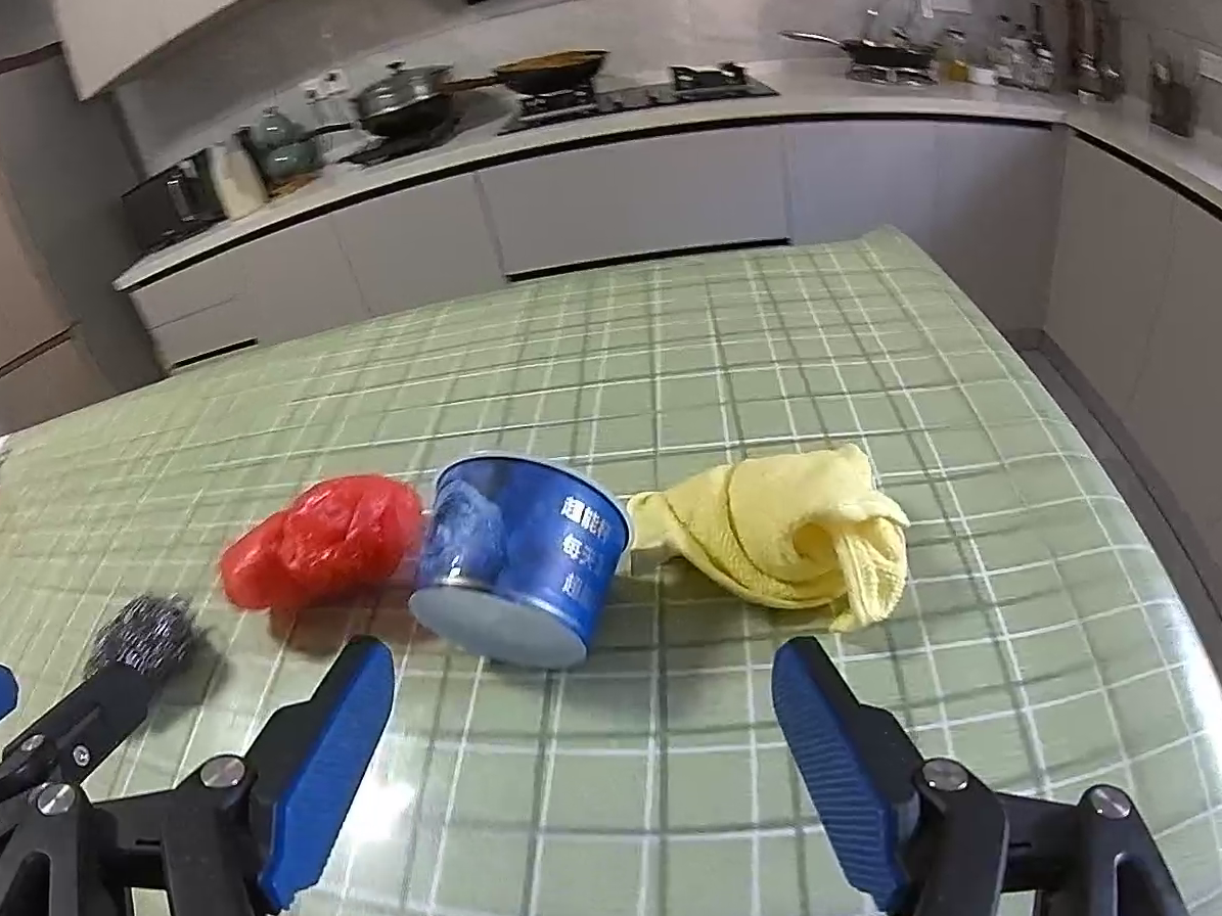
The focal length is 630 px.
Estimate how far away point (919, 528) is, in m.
0.245
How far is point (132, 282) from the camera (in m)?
1.566
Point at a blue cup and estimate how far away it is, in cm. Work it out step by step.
Location: (525, 543)
Edges: (423, 538), (611, 580)
Size in pixels = sqrt((611 - 423)^2 + (580 - 538)^2) = 193 px
Actual size ≈ 6.6 cm
Distance = focal length * actual size / size in pixels = 630 * 6.6 / 193 = 21.5 cm
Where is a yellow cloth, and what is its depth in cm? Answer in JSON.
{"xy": [786, 530], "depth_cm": 20.4}
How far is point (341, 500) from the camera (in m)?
0.257
